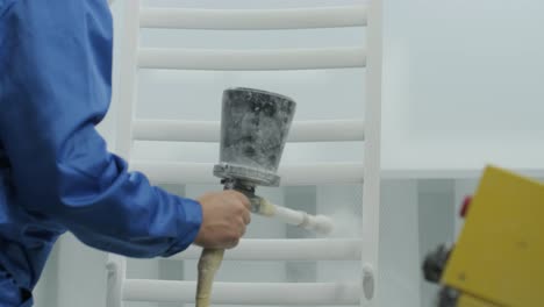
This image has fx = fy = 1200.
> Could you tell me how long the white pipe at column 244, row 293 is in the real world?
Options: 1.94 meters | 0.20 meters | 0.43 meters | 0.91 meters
0.43 meters
